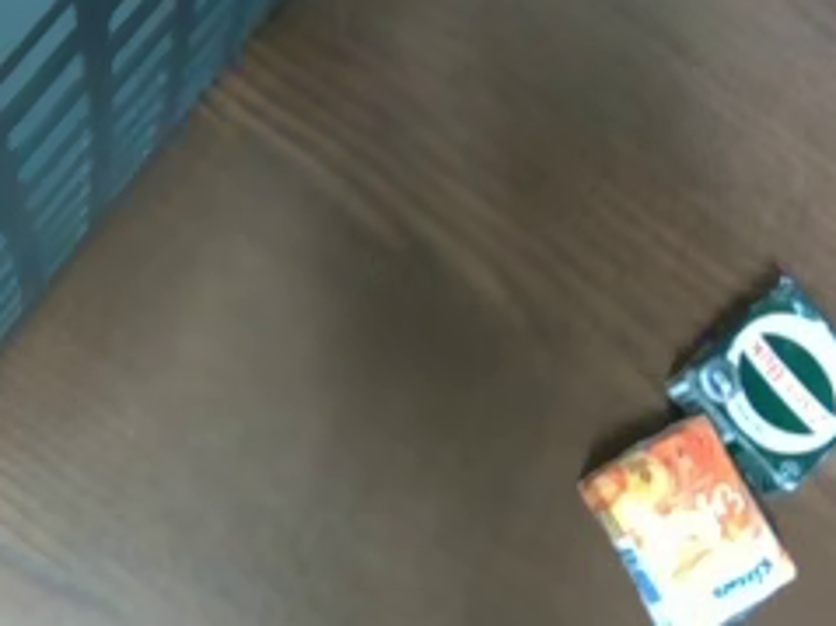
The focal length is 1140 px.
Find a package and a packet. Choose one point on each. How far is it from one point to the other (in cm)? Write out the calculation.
Package: pixel (673, 501), depth ≈ 42.8 cm
Packet: pixel (781, 382), depth ≈ 44.9 cm
Gap across the image ≈ 6.7 cm
Depth gap = 44.9 - 42.8 = 2.1 cm
Straight-line distance = sqrt(gap across the image^2 + depth gap^2) = sqrt(6.7^2 + 2.1^2) = 7.0 cm
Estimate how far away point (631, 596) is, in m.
0.454
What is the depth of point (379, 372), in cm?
45.0
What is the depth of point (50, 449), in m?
0.427
